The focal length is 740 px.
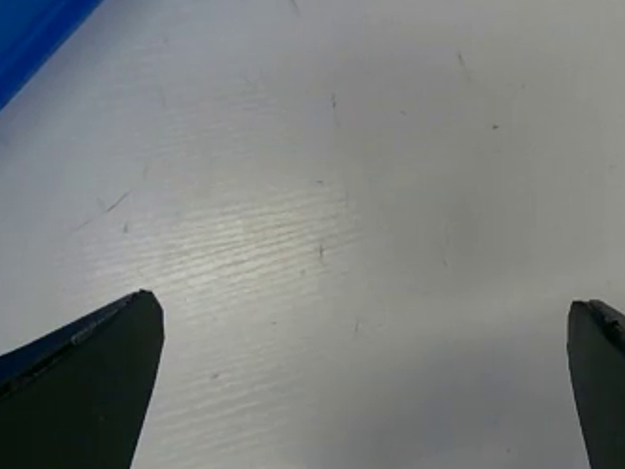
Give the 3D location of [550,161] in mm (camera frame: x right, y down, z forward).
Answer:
(113, -35, 338)

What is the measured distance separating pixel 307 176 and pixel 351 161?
0.070ft

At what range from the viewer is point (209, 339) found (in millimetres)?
338

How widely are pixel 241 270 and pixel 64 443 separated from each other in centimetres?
22.8

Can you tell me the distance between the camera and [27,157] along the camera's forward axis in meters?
0.350

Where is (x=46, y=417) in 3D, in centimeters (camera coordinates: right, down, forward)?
(-3.7, 2.6, 10.7)

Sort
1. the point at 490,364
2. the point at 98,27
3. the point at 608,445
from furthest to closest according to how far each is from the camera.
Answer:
the point at 98,27 → the point at 490,364 → the point at 608,445

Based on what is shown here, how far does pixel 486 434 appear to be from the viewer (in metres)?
0.328

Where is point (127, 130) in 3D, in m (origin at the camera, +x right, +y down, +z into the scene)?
(-0.085, -0.048, 0.349)

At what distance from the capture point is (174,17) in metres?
0.354

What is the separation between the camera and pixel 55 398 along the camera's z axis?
0.360 feet

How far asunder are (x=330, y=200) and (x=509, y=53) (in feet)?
0.365

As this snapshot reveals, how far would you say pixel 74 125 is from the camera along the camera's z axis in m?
0.351

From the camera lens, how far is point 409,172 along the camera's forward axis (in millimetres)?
341

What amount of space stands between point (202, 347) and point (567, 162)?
18.9 cm

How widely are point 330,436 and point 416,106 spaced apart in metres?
0.156

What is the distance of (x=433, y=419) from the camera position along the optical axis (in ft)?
1.081

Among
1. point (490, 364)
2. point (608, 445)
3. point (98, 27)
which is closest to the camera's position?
point (608, 445)

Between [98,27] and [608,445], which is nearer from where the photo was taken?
[608,445]

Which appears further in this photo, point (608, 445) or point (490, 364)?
point (490, 364)

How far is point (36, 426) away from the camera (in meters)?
0.104

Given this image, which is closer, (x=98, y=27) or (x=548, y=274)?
(x=548, y=274)

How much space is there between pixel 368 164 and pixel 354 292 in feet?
0.195
